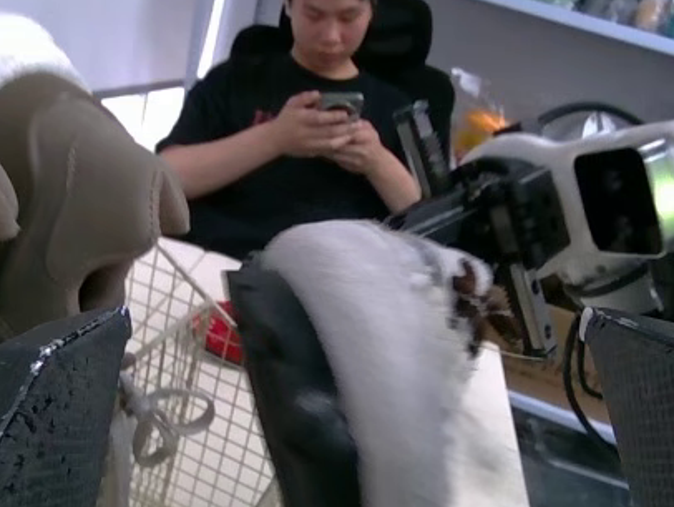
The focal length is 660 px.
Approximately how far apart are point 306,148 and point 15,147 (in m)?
0.872

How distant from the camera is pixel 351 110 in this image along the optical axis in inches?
40.10

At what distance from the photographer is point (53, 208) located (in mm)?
174

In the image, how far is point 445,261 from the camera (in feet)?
0.599

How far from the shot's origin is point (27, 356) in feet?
0.237

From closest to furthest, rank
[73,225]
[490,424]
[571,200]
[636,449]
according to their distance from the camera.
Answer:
[636,449] → [73,225] → [571,200] → [490,424]

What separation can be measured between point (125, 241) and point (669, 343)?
140 mm

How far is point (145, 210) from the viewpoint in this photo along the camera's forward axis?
182mm

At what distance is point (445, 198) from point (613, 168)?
5.9 cm

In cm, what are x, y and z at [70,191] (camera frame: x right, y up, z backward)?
(-7.2, 1.7, -17.6)

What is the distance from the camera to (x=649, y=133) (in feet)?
0.736

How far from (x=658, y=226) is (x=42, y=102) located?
0.635ft

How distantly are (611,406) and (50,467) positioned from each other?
0.254ft

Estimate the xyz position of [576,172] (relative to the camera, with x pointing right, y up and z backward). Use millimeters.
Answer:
(85, 29, -242)

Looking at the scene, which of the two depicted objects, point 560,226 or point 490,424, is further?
point 490,424

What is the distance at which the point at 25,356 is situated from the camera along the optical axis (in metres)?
0.072

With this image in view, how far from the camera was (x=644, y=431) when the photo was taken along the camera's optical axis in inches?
3.45

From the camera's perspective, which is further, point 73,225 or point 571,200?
point 571,200

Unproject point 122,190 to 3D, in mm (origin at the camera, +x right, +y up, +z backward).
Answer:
(-60, 18, -181)

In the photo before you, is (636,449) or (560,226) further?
(560,226)

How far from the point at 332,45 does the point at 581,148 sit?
970 millimetres

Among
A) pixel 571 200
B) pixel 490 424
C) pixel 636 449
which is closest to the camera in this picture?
pixel 636 449

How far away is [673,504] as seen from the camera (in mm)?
80
